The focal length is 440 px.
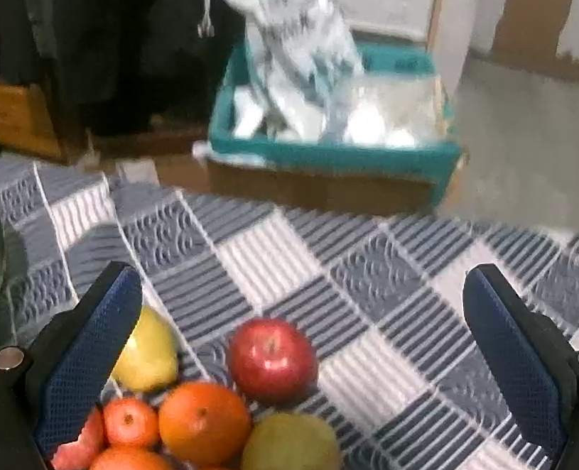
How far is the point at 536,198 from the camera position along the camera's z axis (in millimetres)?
1040

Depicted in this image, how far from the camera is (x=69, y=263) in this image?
1.244 feet

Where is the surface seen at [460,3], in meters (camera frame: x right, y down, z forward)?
(0.441, -0.579, 0.946)

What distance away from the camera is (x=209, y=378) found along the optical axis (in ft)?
1.155

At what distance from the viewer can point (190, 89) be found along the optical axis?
71.1 centimetres

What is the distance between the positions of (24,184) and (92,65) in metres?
0.270

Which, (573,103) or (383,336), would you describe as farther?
(573,103)

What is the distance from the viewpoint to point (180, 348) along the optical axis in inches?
14.37

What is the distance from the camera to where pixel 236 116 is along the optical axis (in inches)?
25.48

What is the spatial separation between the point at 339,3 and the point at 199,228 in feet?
1.710

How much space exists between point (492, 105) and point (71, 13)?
1.291m

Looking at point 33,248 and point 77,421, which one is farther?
point 33,248

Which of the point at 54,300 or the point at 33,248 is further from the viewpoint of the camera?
the point at 33,248

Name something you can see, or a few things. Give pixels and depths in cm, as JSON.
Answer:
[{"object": "heaped fruit", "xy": [209, 431], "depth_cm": 27.7}, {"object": "counter", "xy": [394, 260], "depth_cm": 41.9}]

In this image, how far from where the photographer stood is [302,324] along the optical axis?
15.36 inches

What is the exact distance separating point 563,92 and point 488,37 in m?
0.377

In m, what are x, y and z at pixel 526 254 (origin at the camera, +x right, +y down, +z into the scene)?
(0.248, 0.030, 0.415)

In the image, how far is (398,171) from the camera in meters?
0.589
